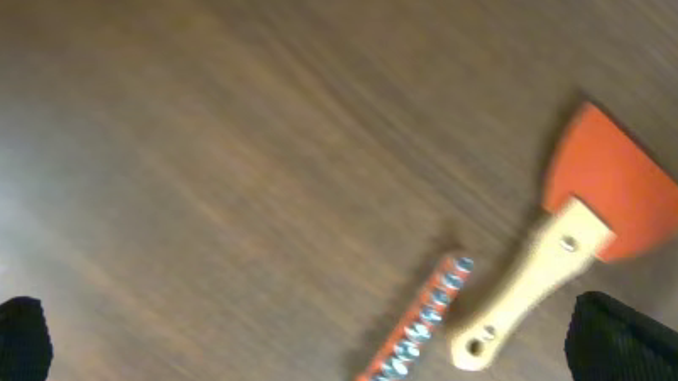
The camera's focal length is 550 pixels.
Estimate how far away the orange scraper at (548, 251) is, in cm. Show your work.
Physical size ≈ 17.6 cm
Opposite edges: (451, 349), (645, 155)
Size in the image = √((645 - 451)² + (349 - 155)²) = 274 px
Distance from the camera = focal length × physical size / size in the image = 550 × 17.6 / 274 = 35.3 cm
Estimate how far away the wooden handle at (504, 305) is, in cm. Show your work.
Physical size ≈ 12.7 cm
Opposite edges: (452, 358), (594, 215)
Size in the image = √((594 - 452)² + (358 - 215)²) = 202 px
Distance from the camera = focal length × physical size / size in the image = 550 × 12.7 / 202 = 34.6 cm
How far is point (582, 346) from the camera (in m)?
0.09
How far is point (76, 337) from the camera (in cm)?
34.5
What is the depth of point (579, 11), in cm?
37.2
